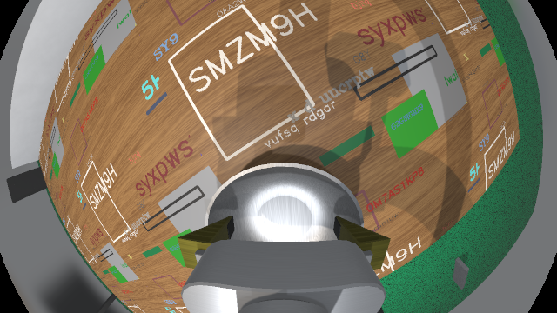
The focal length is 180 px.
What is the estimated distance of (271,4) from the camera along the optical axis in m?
0.147

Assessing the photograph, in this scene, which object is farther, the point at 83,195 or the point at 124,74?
the point at 83,195

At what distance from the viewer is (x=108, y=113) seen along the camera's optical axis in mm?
182

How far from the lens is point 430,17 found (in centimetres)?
13.1

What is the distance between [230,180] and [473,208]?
221.1cm

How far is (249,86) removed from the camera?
0.551 feet

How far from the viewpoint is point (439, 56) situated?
0.143m

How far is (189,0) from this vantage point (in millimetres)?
147

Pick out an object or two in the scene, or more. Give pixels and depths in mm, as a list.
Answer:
- bowl (284, 203): 187 mm

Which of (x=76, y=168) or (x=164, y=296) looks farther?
(x=164, y=296)

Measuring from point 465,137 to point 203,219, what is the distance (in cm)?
37.1

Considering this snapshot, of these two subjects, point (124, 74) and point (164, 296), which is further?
point (164, 296)

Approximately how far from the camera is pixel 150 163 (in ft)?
0.629

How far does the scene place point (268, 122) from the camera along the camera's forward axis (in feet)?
0.572

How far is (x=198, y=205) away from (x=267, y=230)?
0.283 feet

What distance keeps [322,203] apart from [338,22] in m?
0.192

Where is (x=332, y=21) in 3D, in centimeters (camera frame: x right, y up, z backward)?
(5.6, 14.0, -14.8)

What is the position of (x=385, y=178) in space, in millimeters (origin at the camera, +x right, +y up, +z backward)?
(119, -25, -179)
